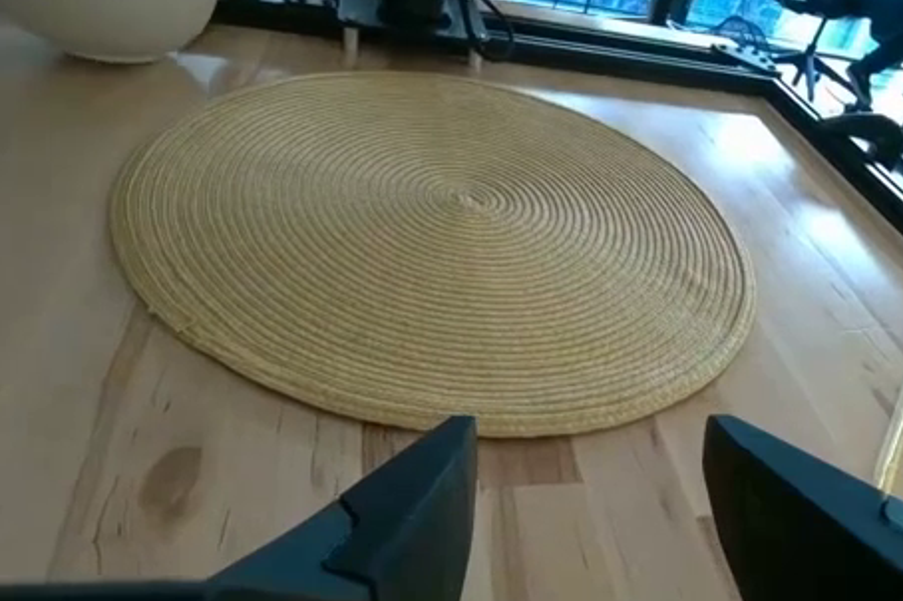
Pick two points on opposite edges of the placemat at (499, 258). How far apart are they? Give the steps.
Real span ≈ 33.8 cm
Edge pixels: (108, 220), (755, 283)
Span in the image = √((755 − 108)² + (283 − 220)²) = 650 px
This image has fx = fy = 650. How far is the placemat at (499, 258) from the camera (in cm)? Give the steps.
Distance = focal length × real span ÷ span in the image = 650 × 33.8 ÷ 650 = 33.8 cm
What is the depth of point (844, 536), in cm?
6.7
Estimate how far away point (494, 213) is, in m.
0.373
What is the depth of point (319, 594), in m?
0.049
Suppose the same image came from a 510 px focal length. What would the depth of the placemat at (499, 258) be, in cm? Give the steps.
Distance = focal length × real span ÷ span in the image = 510 × 33.8 ÷ 650 = 26.5 cm
